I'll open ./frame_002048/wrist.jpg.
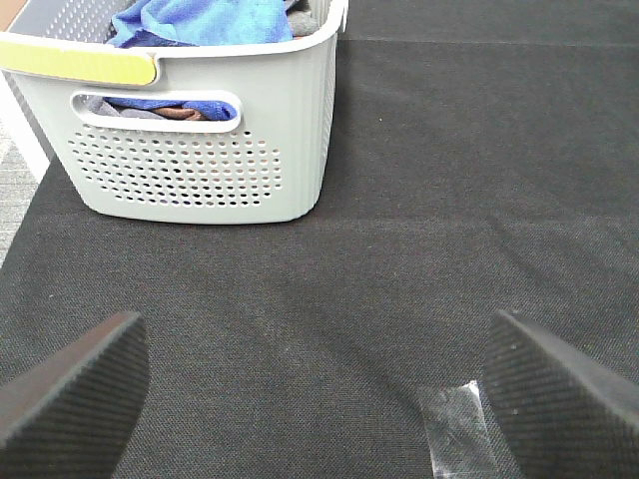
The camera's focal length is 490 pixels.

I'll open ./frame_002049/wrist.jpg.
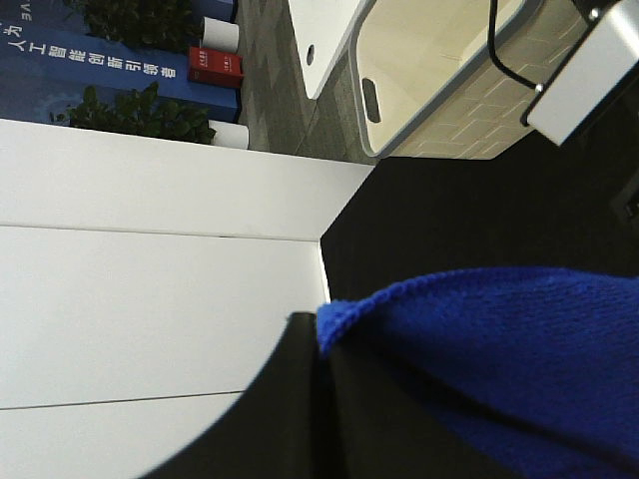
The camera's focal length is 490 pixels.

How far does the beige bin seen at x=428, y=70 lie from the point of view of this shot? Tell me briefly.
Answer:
87.3 cm or so.
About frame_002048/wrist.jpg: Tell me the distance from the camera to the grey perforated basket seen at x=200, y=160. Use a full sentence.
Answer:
The grey perforated basket seen at x=200, y=160 sits about 39.7 cm away.
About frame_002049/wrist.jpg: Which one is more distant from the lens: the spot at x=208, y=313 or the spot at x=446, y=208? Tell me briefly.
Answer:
Farther: the spot at x=208, y=313
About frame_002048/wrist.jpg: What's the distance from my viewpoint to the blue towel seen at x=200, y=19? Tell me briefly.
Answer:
Roughly 56.7 cm from the viewpoint.
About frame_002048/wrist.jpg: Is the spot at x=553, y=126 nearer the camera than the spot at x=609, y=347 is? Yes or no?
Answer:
No.
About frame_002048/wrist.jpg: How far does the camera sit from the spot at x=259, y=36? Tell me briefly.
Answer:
Approximately 54.5 cm.
